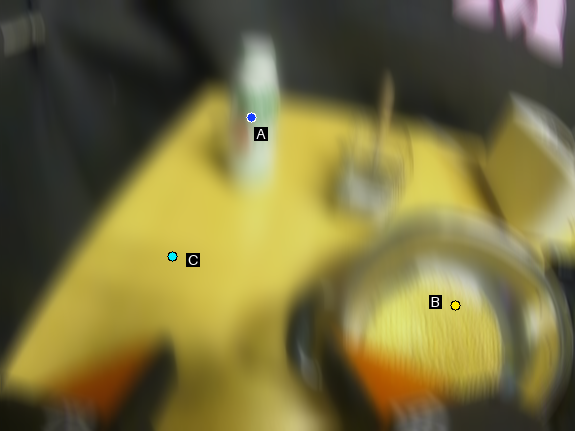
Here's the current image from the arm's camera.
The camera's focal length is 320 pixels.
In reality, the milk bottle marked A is 2.1 inches wide.
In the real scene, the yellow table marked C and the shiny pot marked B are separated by 12.5 inches, point to point.
